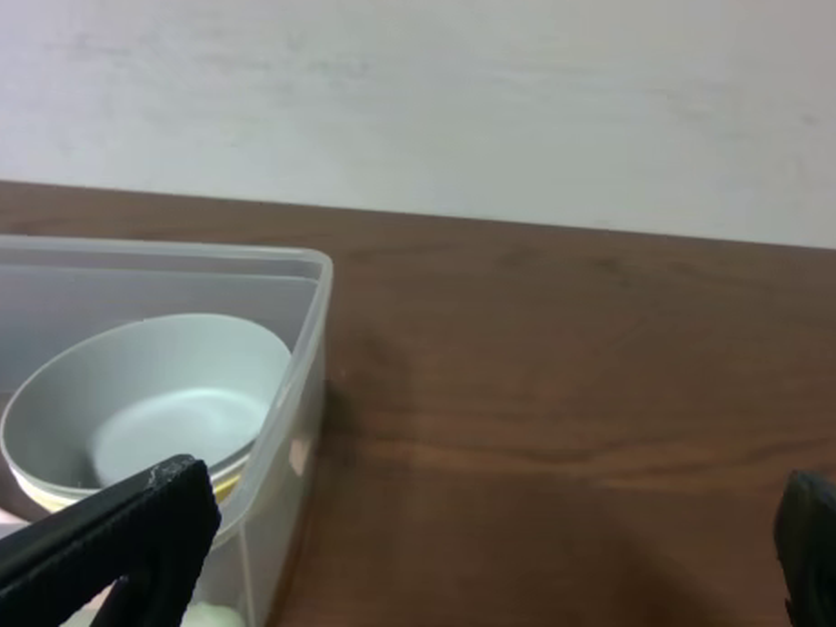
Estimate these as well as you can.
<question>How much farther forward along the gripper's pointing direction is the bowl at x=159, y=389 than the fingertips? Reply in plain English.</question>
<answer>Around 187 mm to go.</answer>
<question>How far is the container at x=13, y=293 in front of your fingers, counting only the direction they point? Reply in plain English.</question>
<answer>216 mm more.</answer>
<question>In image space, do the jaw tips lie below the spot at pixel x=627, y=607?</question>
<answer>No.</answer>
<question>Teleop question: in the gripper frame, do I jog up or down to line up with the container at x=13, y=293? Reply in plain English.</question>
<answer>The gripper should go down.</answer>
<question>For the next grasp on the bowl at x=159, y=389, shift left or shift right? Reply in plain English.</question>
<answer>Left.</answer>
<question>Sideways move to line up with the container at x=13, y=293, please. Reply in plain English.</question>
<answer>Maybe 260 mm to the left.</answer>
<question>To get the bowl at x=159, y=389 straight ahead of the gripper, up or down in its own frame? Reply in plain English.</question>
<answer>You'd move down.</answer>
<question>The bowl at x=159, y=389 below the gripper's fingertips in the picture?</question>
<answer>No.</answer>
